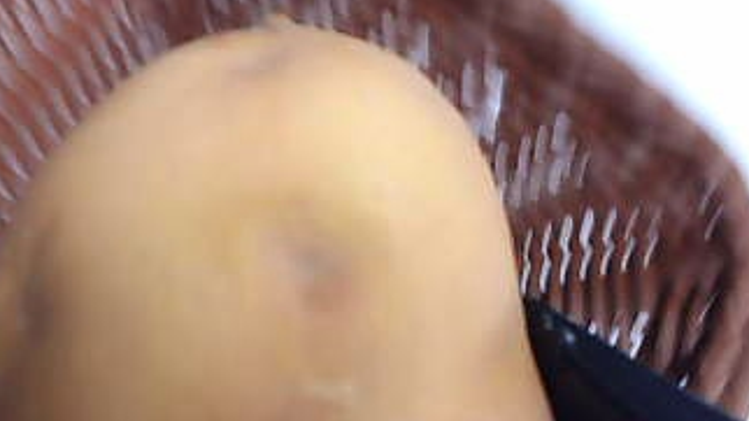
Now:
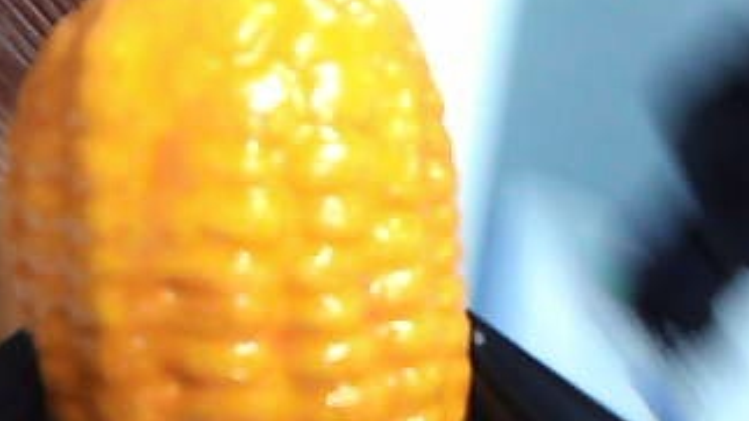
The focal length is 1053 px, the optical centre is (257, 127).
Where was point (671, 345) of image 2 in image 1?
out of view
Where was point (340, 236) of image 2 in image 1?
moved
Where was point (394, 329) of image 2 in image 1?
moved
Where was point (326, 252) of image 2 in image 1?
moved
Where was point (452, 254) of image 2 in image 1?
moved
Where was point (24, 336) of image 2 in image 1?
on the gripper
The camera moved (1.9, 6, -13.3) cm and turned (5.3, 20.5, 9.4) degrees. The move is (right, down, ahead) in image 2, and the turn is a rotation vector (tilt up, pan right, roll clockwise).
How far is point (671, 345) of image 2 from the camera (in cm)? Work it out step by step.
Same point in image 1: out of view, so can't triangulate
Estimated depth ≈ 52.4 cm
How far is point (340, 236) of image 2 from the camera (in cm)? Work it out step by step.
Same point in image 1: it moved, so can't triangulate
Estimated depth ≈ 9.5 cm
